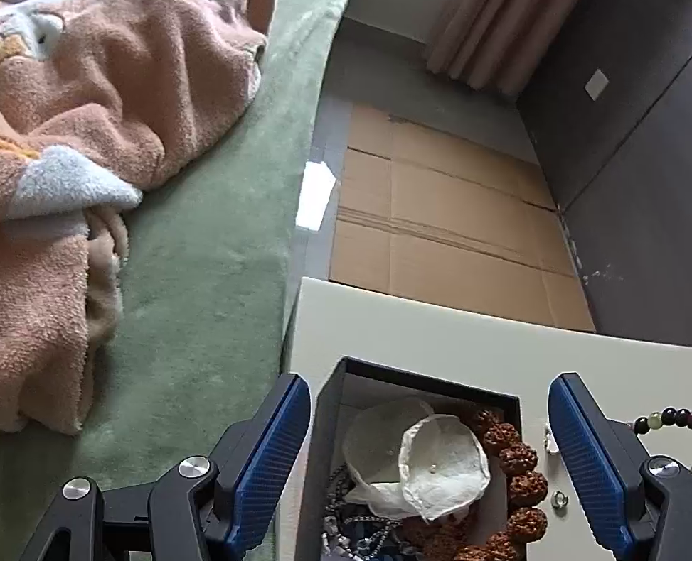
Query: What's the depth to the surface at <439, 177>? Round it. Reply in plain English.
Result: Depth: 117 cm.
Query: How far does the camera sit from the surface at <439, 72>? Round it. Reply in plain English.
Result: Around 145 cm.
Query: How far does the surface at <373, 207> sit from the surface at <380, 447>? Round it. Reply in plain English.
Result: Roughly 85 cm.
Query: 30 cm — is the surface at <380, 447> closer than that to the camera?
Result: yep
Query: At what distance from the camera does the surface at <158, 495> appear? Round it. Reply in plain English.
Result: Estimated at 7 cm.
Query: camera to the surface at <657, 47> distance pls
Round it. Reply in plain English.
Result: The surface at <657, 47> sits about 84 cm away.
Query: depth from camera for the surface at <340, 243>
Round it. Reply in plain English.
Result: 93 cm, roughly.
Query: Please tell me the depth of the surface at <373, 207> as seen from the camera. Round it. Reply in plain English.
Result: Close to 102 cm.
